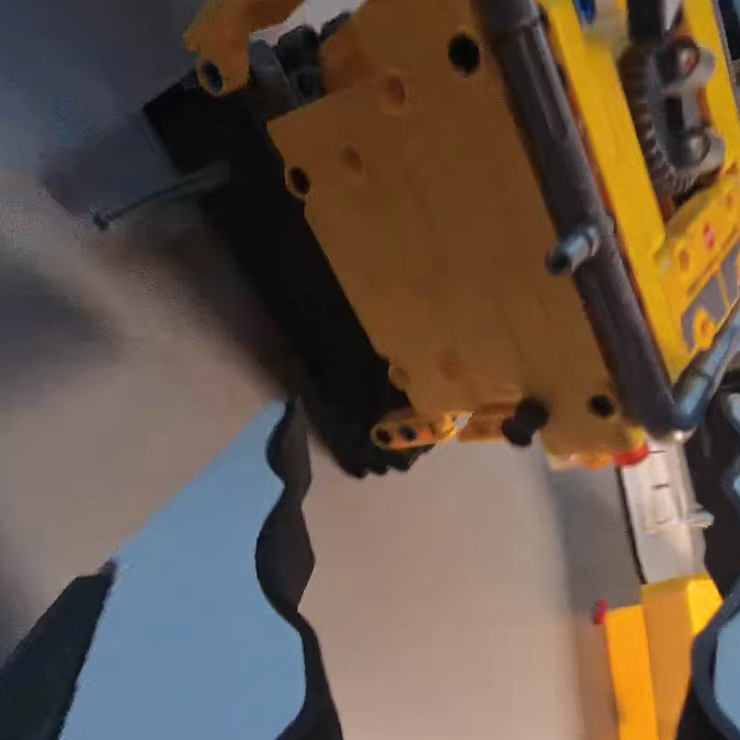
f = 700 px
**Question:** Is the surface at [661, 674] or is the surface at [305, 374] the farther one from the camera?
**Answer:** The surface at [661, 674].

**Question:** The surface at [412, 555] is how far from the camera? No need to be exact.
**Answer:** Somewhere near 22 cm.

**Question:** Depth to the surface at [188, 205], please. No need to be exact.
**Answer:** Estimated at 19 cm.

